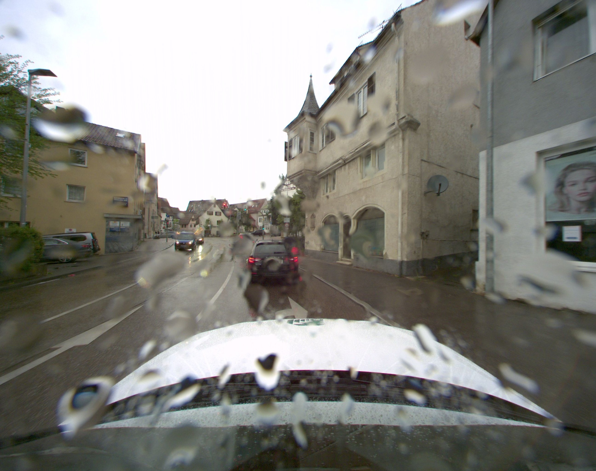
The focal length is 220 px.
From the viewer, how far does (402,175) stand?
8.22 meters

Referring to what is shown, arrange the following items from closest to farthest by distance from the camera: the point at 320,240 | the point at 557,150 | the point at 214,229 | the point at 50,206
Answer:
the point at 557,150, the point at 320,240, the point at 50,206, the point at 214,229

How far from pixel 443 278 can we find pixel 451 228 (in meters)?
3.10

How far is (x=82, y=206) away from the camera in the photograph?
17.5 metres

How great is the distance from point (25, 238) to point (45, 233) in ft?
2.93

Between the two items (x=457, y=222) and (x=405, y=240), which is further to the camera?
(x=457, y=222)

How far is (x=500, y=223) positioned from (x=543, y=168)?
1352 millimetres

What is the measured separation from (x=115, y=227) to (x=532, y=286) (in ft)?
81.4

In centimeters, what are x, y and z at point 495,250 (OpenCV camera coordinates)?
(468, 39, 539)

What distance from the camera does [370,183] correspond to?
9877 millimetres

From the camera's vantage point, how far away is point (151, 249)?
20.9 metres

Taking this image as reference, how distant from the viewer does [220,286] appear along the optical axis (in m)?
6.81

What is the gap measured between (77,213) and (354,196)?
2116 centimetres

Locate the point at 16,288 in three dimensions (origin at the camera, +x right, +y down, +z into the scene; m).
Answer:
(-9.05, 1.69, 7.06)

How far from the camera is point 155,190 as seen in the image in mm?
56656

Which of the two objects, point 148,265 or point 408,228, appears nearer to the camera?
point 408,228

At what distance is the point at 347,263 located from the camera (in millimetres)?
11175

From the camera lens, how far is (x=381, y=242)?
9.72m

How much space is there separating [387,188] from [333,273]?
399 centimetres

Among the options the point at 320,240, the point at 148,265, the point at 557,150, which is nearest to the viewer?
the point at 557,150

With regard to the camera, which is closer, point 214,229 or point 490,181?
point 490,181

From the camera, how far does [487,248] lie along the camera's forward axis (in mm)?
5271

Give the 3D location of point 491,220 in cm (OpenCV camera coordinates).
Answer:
(465, -34, 547)
